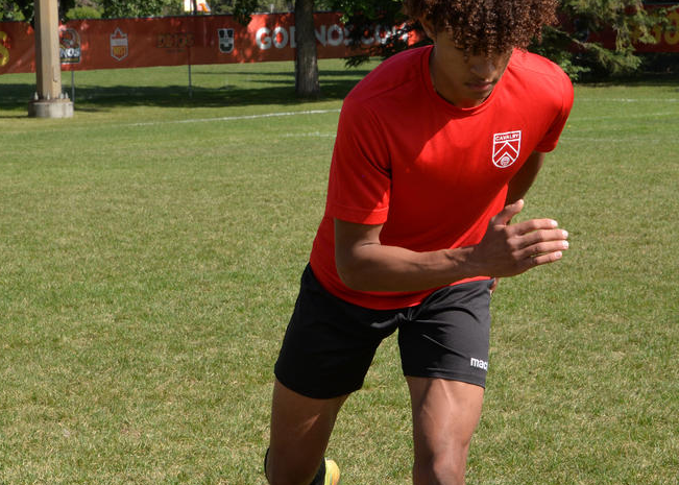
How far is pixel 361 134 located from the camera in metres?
3.64

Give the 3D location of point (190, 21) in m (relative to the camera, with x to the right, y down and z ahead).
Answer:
(-4.53, -6.74, 37.83)

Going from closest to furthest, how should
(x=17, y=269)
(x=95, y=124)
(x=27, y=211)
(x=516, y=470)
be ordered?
(x=516, y=470), (x=17, y=269), (x=27, y=211), (x=95, y=124)

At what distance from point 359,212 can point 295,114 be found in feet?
91.4

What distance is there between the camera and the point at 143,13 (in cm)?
5787

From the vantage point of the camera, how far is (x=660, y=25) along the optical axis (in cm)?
4188

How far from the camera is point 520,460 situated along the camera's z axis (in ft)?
20.3

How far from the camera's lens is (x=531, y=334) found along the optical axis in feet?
28.9

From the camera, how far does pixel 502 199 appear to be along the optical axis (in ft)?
14.0

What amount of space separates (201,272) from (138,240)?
1830 millimetres

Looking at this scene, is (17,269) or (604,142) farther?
(604,142)

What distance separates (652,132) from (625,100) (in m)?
10.6

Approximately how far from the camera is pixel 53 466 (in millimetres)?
6301

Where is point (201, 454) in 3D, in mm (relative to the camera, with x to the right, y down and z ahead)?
(-733, 1129, 6448)

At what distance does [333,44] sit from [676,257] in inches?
1341

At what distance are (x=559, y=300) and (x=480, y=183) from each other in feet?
20.0

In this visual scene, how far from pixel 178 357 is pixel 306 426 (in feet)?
13.3

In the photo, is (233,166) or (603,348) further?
(233,166)

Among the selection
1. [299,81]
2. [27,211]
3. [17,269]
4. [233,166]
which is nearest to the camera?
[17,269]

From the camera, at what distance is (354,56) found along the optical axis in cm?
4075

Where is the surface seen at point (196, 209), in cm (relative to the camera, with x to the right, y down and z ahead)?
(-172, -40, 1480)

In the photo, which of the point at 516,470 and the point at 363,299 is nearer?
the point at 363,299

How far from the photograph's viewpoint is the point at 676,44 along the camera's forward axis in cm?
4224
